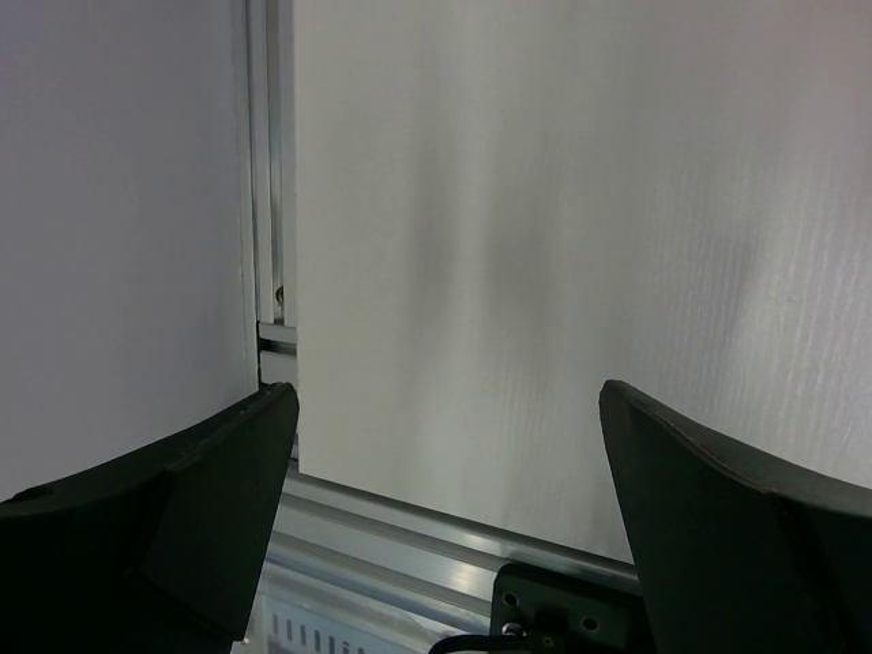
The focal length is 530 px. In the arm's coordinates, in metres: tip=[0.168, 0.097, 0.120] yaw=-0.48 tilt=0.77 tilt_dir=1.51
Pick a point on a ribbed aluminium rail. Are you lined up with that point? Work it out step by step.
Ribbed aluminium rail: at (410, 523)
Spot straight below the gripper: (534, 329)
Gap right in the picture: about -0.068 m
Gap up in the picture: about -0.116 m
Picture right, in the arm's axes = (cos(yaw), sin(yaw)) = (cos(-0.48), sin(-0.48)) = (0.887, -0.462)
Picture up, in the arm's axes = (-sin(yaw), cos(yaw)) = (0.462, 0.887)
Move = gap right * picture right + gap up * picture up = -0.068 * (0.887, -0.462) + (-0.116) * (0.462, 0.887) = (-0.114, -0.071) m
Target = tip + move = (0.168, 0.097) + (-0.114, -0.071) = (0.054, 0.026) m
Distance to move = sqrt((-0.114)^2 + (-0.071)^2) = 0.134 m
Lined up (within 0.02 m)? 0.134 >= 0.02, so no
